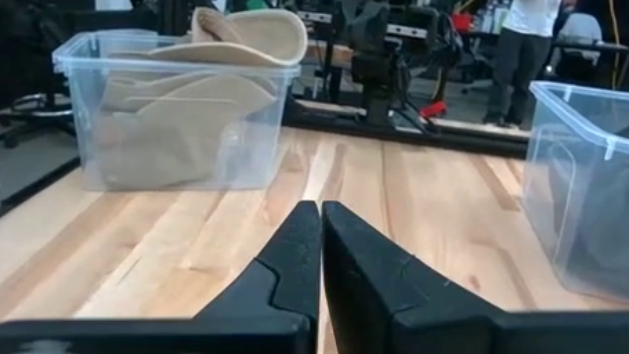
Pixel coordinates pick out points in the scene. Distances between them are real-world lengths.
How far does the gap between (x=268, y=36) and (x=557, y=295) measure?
15.91 inches

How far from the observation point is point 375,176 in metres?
0.62

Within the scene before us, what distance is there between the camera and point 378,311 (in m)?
0.07

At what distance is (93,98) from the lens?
449 millimetres

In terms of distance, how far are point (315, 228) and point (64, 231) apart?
397 mm

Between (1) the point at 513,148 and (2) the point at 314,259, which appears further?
(1) the point at 513,148

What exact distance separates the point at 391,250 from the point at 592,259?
0.43 metres

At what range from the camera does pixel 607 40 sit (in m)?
4.06

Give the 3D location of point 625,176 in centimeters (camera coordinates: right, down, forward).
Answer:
(24.7, -0.1, 37.2)

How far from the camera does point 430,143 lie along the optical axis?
0.77 metres

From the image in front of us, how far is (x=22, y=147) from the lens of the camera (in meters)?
2.69

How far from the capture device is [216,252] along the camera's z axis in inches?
16.21

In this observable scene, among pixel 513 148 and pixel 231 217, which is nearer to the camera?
pixel 231 217

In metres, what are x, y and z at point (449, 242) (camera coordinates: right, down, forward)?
(0.141, 0.068, 0.483)

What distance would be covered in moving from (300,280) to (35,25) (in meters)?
0.92

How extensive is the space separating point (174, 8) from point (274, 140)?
350 mm

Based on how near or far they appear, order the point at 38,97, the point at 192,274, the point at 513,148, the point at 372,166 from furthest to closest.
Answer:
the point at 38,97, the point at 513,148, the point at 372,166, the point at 192,274

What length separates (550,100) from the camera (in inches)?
19.09

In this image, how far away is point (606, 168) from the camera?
0.38 meters

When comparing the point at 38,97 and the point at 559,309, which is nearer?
the point at 559,309

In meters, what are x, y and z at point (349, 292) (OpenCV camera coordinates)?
(0.006, 0.020, 0.081)

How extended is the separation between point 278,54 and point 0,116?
330.6 centimetres

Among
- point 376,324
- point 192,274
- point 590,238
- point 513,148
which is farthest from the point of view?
point 513,148
